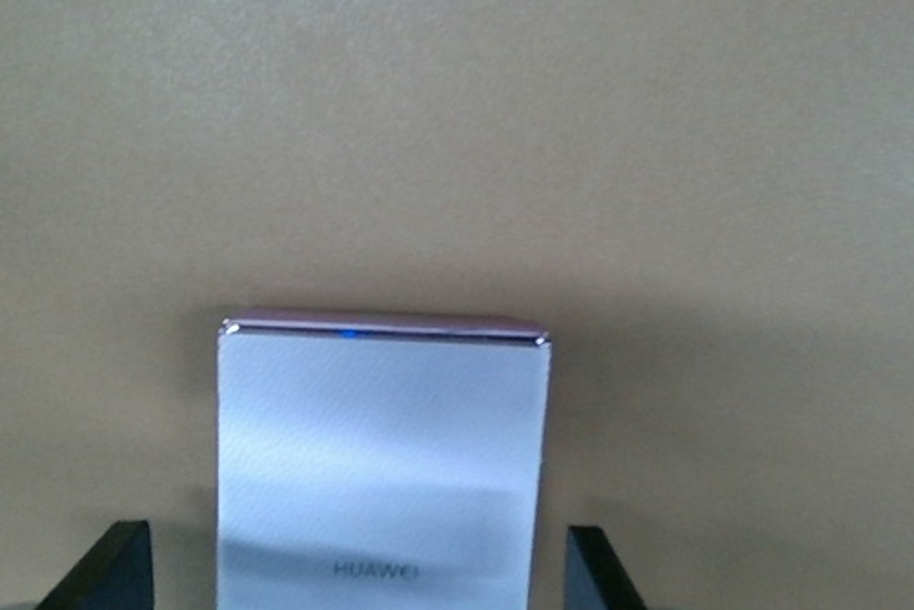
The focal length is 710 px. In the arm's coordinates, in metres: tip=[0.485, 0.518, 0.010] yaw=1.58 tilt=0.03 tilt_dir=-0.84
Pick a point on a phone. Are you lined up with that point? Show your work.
Phone: at (375, 488)
Going straight down, the gripper lands at: (366, 543)
Offset right in the image ≈ 0.003 m
Offset up in the image ≈ 0.016 m
Image right, in the arm's axes = (cos(yaw), sin(yaw)) = (cos(1.58), sin(1.58)) = (-0.009, 1.000)
Image up, in the arm's axes = (-sin(yaw), cos(yaw)) = (-1.000, -0.009)
Move = offset right × image right + offset up × image up = 0.003 × (-0.009, 1.000) + 0.016 × (-1.000, -0.009) = (-0.016, 0.003) m
Target = tip + move = (0.485, 0.518) + (-0.016, 0.003) = (0.469, 0.521) m
Length of the move = √((-0.016)² + 0.003²) = 0.016 m
Lined up (within 0.02 m)? 0.016 < 0.02, so yes
